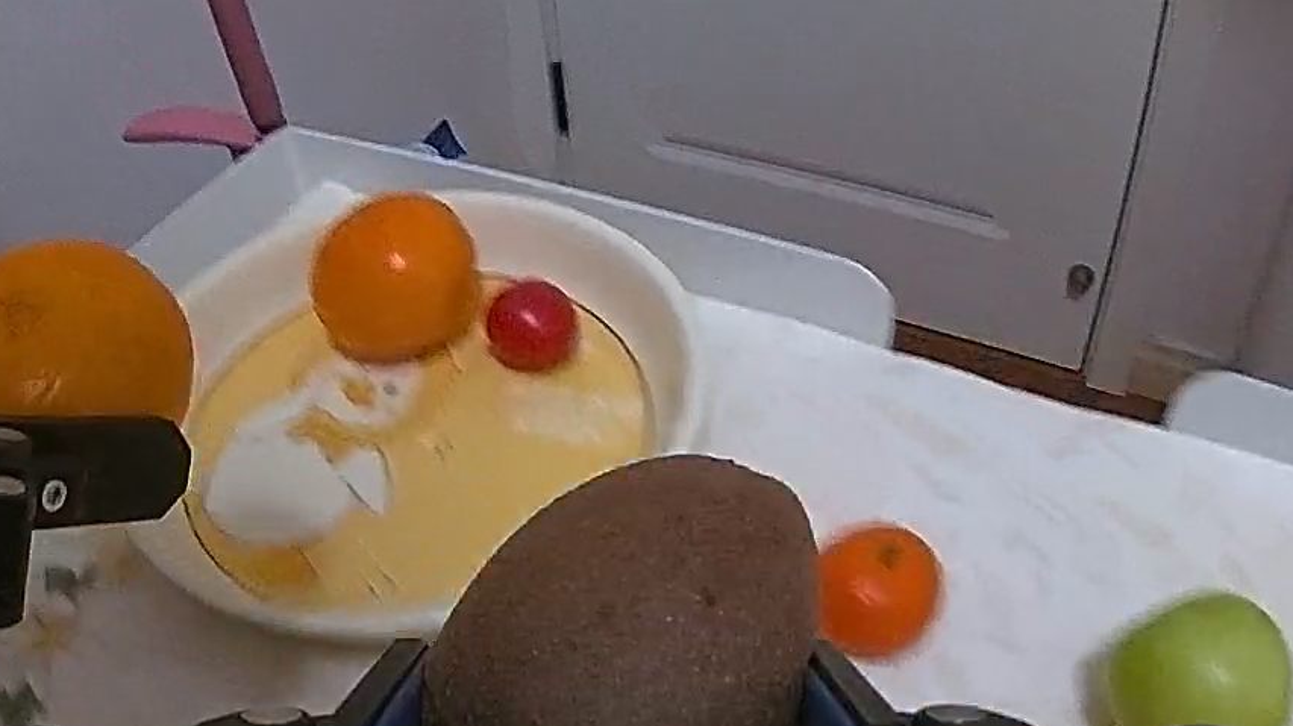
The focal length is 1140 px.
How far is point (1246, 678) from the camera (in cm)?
24.6
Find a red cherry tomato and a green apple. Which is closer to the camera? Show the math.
Red cherry tomato: pixel (534, 329), depth ≈ 38.7 cm
Green apple: pixel (1208, 657), depth ≈ 25.1 cm
Depths: 25.1 < 38.7
Closer to the camera: green apple
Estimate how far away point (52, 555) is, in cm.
35.6
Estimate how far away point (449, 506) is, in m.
0.36
